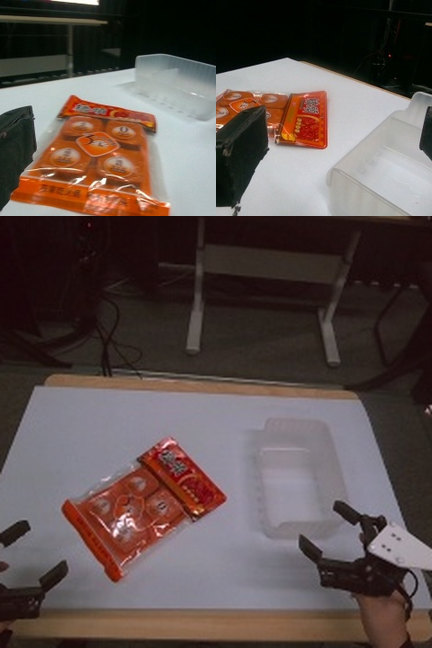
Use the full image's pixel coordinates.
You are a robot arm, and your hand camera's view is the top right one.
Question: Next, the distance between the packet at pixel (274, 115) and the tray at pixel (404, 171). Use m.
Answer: 0.243 m

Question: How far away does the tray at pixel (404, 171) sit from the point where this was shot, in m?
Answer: 0.296 m

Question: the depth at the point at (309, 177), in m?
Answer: 0.278 m

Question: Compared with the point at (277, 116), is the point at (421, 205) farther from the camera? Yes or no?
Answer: No

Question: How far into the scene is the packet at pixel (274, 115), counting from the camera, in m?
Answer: 0.373 m

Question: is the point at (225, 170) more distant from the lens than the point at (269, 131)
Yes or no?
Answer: No

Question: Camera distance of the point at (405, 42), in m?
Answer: 2.075 m

